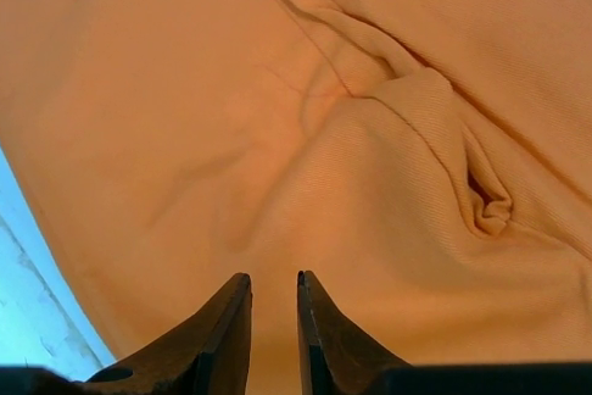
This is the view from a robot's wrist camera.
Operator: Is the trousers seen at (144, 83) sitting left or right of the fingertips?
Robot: Left.
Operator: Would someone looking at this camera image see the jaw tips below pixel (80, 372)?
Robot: No.
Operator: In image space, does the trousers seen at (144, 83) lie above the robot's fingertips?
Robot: Yes.
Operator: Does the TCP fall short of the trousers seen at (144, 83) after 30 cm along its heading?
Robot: No.
